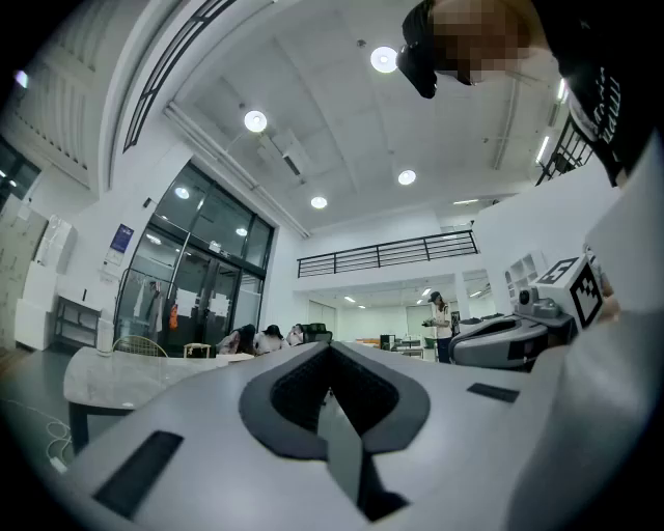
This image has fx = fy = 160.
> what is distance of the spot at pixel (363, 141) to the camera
That's 360.4 cm.
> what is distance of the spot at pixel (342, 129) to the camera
That's 332.7 cm.
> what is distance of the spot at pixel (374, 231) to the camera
That's 504.5 cm.
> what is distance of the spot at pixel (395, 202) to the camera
That's 498.4 cm.
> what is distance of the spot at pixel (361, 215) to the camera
That's 541.2 cm.
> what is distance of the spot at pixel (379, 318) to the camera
That's 714.4 cm.
